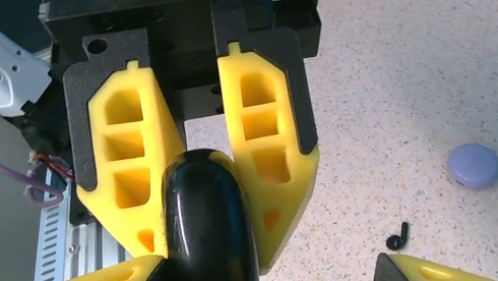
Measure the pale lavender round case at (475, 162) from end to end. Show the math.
Real size ≈ 4.8 cm
Opposite edges: (464, 186), (484, 145)
Size in pixels = √((484 − 464)² + (186 − 145)²) = 46 px
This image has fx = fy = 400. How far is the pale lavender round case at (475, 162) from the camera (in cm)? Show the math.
Distance = focal length × real size / size in pixels = 400 × 4.8 / 46 = 41.7 cm
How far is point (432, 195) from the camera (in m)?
0.410
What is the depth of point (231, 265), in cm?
8.4
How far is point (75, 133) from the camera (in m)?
0.111
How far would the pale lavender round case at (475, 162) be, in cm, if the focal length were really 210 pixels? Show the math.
Distance = focal length × real size / size in pixels = 210 × 4.8 / 46 = 21.9 cm
